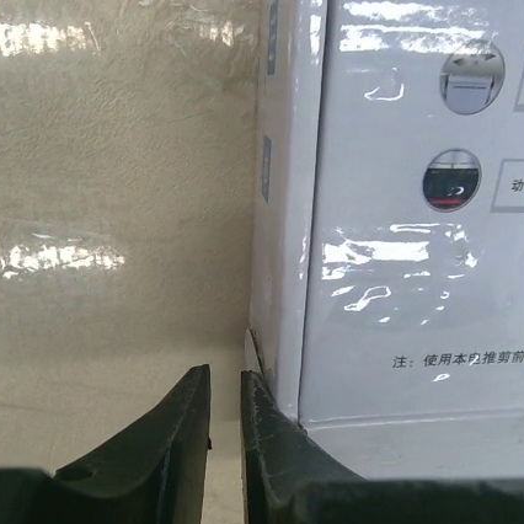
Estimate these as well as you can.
quick check: the white box near column 444, row 320 left or right of the tool tip

Right.

